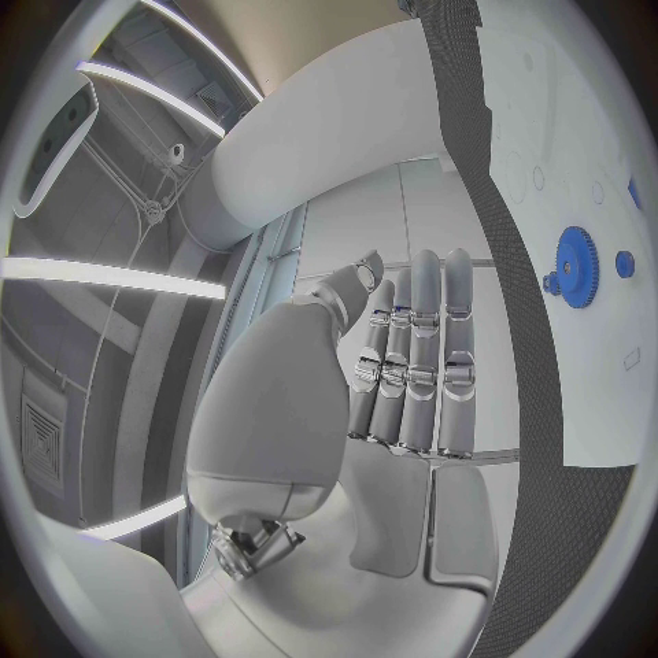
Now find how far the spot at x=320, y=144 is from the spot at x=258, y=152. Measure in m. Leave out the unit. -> 0.51
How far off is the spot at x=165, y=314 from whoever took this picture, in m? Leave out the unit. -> 1.45
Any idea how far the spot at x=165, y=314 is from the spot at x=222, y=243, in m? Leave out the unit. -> 0.93
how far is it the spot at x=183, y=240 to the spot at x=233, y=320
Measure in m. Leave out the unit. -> 1.03
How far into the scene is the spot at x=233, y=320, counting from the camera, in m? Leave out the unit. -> 1.79
